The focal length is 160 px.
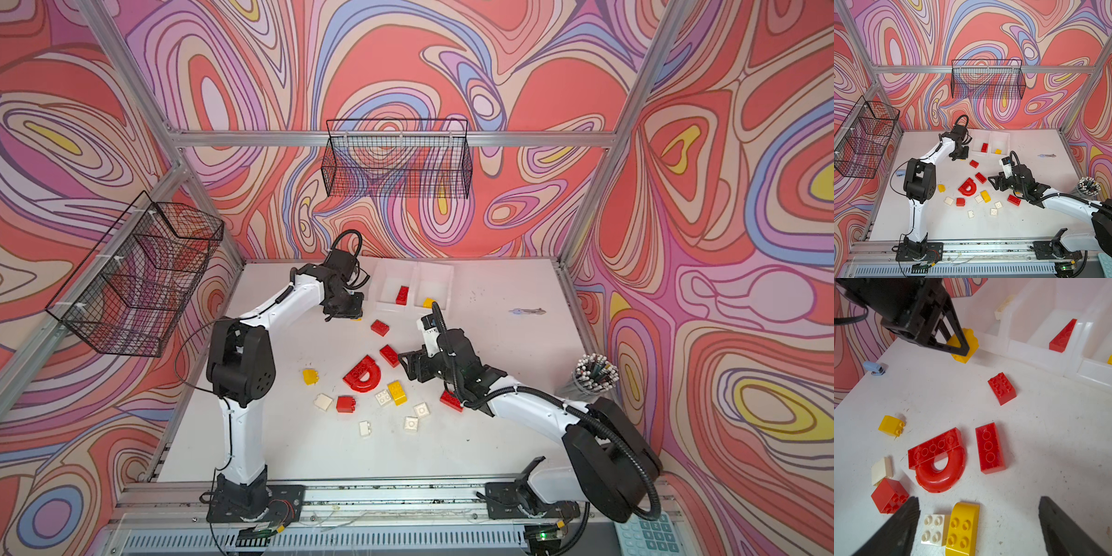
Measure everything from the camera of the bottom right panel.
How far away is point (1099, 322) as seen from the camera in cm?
19.3

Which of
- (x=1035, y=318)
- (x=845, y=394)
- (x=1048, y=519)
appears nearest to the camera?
(x=1048, y=519)

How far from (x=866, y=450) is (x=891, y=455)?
81 millimetres

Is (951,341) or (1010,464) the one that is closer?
(1010,464)

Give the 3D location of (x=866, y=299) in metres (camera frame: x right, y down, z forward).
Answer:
(-0.111, -0.115, 0.166)

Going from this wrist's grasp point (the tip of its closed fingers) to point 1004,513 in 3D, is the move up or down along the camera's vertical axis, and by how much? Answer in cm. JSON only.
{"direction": "down", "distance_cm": 6.6}

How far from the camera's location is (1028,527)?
0.183m

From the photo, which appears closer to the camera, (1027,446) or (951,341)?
(1027,446)

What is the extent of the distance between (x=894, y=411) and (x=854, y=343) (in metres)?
0.351

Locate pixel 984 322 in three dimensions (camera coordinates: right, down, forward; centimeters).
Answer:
(3.0, -22.0, 38.6)

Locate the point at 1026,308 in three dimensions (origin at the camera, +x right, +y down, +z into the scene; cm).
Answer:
(9.7, -18.0, 27.5)

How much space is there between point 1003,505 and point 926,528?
10.8 centimetres

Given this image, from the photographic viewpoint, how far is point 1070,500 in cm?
17.9

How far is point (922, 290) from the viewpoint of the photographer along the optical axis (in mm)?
171

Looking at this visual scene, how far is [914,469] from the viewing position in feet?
0.890

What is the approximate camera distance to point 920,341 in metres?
0.196

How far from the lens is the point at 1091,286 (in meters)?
0.265

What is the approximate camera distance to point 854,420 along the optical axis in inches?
17.27

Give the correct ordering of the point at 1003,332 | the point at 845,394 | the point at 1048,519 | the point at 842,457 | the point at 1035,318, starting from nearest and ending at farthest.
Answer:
1. the point at 1048,519
2. the point at 1003,332
3. the point at 1035,318
4. the point at 842,457
5. the point at 845,394

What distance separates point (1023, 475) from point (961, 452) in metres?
0.099

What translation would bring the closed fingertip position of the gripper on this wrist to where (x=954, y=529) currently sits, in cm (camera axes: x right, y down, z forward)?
(-2.7, 8.3, 10.3)

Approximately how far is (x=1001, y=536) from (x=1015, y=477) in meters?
0.067

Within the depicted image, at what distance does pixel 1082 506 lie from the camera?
6.79 inches

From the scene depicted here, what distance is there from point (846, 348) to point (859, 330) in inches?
2.81

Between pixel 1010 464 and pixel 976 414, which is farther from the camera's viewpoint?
pixel 976 414

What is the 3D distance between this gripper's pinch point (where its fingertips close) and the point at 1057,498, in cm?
13.9

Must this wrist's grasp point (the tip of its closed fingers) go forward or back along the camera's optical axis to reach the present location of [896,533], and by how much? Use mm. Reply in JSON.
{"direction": "back", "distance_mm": 24}
